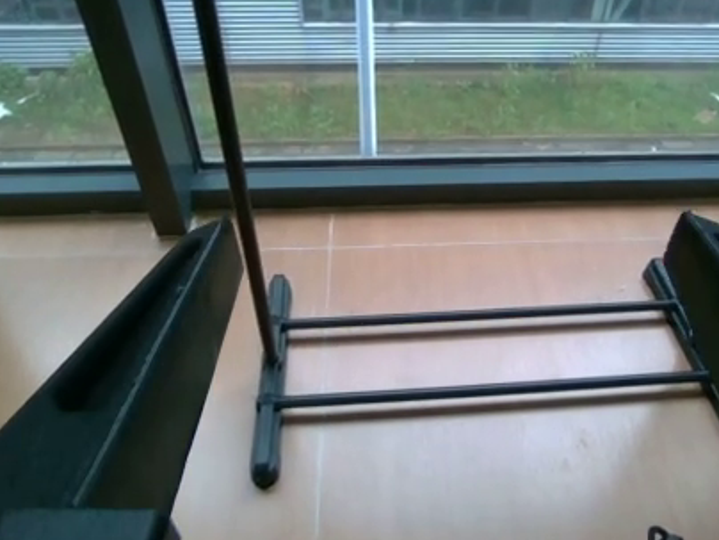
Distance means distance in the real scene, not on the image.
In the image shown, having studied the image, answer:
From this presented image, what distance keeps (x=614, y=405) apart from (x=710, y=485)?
13.0cm

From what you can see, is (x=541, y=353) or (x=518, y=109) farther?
(x=518, y=109)

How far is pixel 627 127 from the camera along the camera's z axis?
1.060 m

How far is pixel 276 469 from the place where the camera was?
24.64 inches

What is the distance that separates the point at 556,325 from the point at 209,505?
1.583ft

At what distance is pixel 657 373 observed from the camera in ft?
2.241

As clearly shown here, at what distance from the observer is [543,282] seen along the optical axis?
0.834 meters

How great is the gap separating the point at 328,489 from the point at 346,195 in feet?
1.676

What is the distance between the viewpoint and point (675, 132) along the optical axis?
3.465ft

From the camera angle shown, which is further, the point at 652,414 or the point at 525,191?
the point at 525,191

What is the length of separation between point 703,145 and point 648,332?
49.9 cm

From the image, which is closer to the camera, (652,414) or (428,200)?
(652,414)

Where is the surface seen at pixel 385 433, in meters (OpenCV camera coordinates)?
(0.031, 0.187, 0.664)

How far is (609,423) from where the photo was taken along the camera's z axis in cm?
66.0

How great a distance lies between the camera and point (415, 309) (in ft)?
2.642

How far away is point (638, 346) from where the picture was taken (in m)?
0.746

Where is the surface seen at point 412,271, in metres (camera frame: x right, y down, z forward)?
(0.081, 0.002, 0.862)

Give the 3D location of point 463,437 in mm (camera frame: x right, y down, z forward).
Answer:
(121, 192, 660)

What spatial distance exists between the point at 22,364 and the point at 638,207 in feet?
3.157

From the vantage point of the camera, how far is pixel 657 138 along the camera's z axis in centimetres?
106.5

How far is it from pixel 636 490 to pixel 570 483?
71 mm
